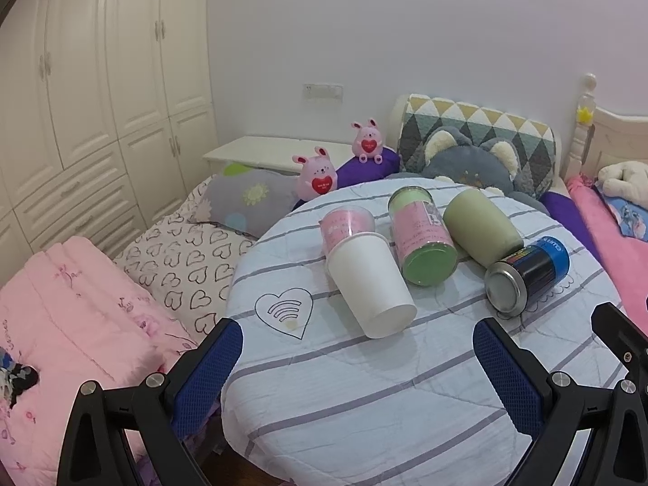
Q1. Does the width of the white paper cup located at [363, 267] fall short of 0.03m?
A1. nope

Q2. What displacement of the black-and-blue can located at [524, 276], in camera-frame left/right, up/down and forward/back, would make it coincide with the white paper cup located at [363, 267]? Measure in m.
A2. left: 0.162m / up: 0.011m / forward: 0.011m

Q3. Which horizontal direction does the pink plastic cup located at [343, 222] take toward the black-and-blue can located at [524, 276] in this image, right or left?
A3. right

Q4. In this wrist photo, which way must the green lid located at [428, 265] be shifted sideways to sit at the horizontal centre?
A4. left

